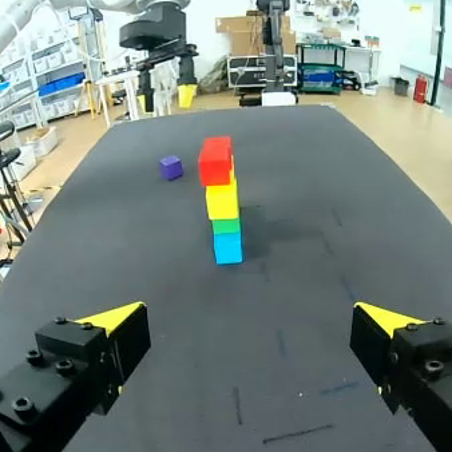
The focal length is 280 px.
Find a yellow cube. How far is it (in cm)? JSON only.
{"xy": [222, 203], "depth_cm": 28.5}
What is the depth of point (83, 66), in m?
3.346
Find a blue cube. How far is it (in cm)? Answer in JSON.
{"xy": [226, 244], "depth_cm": 30.9}
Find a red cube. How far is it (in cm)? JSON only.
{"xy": [217, 151], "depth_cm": 28.8}
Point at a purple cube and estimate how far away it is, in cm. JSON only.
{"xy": [169, 165], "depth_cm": 46.4}
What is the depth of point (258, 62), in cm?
346.3
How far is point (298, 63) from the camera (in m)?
3.847
